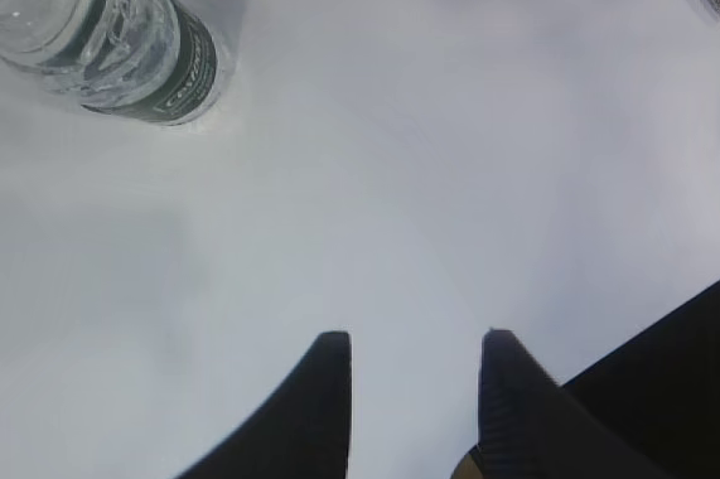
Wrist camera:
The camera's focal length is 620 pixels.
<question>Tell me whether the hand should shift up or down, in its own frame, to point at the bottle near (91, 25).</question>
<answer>up</answer>
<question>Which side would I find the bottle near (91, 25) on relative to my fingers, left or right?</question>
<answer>left</answer>
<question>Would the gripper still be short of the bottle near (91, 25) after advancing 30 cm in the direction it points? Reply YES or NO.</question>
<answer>NO</answer>
